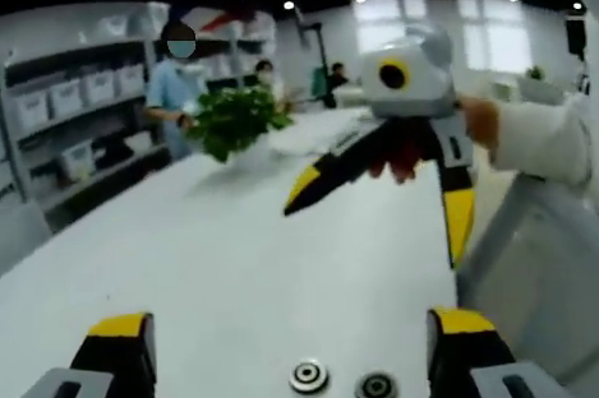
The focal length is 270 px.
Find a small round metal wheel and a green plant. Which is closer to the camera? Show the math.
Small round metal wheel: pixel (309, 375), depth ≈ 24.3 cm
Green plant: pixel (233, 117), depth ≈ 82.6 cm
Depths: 24.3 < 82.6
Answer: small round metal wheel
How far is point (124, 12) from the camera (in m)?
2.16
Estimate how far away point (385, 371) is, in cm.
24.0
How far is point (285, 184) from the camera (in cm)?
80.2
